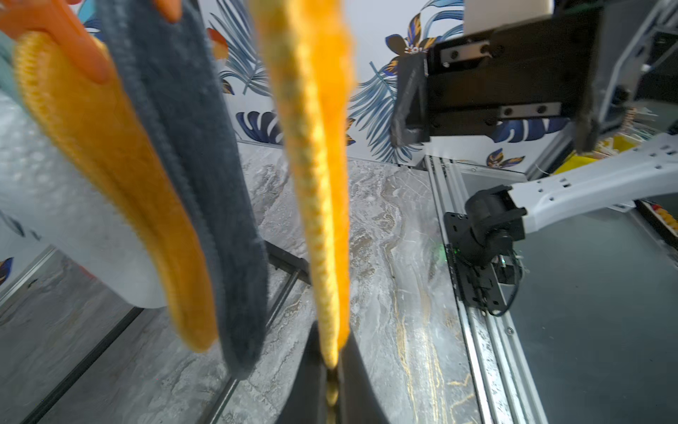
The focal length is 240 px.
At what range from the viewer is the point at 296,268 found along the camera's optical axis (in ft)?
1.369

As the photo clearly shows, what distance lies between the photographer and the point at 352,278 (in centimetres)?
43.6

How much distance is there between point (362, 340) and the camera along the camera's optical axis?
14.67 inches

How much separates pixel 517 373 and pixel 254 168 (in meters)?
0.630

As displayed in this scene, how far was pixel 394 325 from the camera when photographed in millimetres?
391

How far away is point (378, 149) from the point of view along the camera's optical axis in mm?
710

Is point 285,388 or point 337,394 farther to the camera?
point 285,388

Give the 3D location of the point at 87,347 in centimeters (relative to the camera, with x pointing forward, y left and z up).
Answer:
(33.4, 34.9, -19.4)

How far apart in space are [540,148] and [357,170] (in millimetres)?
491

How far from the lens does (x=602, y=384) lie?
0.359m

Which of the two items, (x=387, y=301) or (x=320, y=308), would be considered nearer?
(x=320, y=308)

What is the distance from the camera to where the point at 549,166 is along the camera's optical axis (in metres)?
0.626

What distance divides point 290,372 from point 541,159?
0.770m

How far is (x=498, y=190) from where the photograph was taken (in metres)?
0.396

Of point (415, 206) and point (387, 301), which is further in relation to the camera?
point (415, 206)

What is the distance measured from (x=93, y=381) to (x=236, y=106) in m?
0.606

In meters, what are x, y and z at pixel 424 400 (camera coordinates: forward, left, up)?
(0.331, -0.127, -0.262)
